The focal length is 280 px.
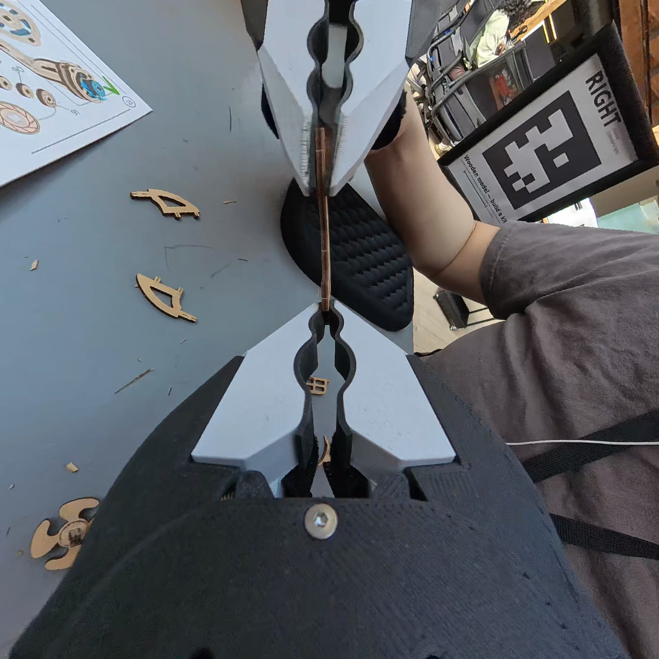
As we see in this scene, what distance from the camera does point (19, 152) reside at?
0.119 metres

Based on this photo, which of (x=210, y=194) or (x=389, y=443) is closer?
(x=389, y=443)

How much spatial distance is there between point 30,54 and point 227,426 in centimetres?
20.8

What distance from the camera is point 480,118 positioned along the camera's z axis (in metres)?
2.329

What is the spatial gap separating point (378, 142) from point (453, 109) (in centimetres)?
286.7

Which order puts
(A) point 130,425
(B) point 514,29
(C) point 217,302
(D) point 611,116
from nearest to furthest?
(A) point 130,425 → (C) point 217,302 → (D) point 611,116 → (B) point 514,29

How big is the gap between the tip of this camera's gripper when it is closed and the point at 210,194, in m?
0.116

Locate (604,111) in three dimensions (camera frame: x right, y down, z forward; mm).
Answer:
(482, -382, 484)

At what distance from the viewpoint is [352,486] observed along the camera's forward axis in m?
0.196

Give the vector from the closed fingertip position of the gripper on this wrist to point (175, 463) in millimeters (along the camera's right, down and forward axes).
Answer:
(-35, 45, -89)

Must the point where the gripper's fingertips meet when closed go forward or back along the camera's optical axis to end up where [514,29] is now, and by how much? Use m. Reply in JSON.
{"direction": "forward", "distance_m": 2.889}

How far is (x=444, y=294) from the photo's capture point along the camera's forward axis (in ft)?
7.305

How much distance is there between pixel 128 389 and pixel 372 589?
0.441 feet

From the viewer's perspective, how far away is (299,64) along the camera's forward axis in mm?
108

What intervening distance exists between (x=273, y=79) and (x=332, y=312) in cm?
9.5

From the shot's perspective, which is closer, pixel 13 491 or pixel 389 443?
pixel 389 443

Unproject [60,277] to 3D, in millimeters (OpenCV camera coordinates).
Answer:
(-119, -23, 123)

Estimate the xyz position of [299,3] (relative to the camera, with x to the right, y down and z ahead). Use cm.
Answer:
(-1.3, -13.8, 11.7)

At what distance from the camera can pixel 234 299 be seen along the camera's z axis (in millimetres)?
181

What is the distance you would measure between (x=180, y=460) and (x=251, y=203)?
19.4 centimetres

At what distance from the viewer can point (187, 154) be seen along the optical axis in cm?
18.3

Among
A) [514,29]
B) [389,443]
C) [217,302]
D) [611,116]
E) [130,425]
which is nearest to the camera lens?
[389,443]

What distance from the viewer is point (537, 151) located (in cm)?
55.9

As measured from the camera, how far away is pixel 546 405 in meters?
0.231

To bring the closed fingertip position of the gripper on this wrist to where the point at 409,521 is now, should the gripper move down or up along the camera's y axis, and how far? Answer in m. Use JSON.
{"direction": "down", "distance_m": 0.049}

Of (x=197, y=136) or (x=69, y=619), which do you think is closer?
(x=69, y=619)

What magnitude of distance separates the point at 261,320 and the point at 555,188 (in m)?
0.717
